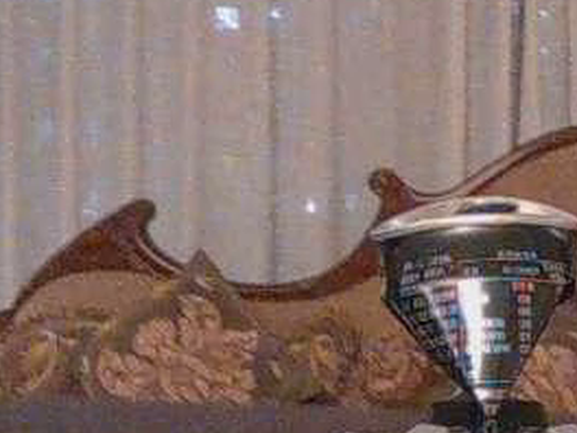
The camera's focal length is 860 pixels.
Query: For this image, determine the depth of the surface at (86, 136). Use meters. A rough figure will do. Reply in plain English.
Result: Relative to the camera, the surface at (86, 136) sits at a depth of 2.7 m.
Query: Depth-wise, the surface at (7, 270) or the surface at (3, 357): which comes first? Reply in plain English.
Result: Looking at the surface at (7, 270) and the surface at (3, 357), what sits nearer the lens is the surface at (3, 357).
Query: How far back from the lens is the surface at (68, 47) in meters? A rough figure will do. Reply in plain English.
Result: Measured from the camera, the surface at (68, 47) is 2.7 m away.
Query: From where this photo was taken, how far away is the surface at (318, 359) in meters? A rough figure will do. Reply in plain English.
Result: The estimated depth of the surface at (318, 359) from the camera is 1.7 m.
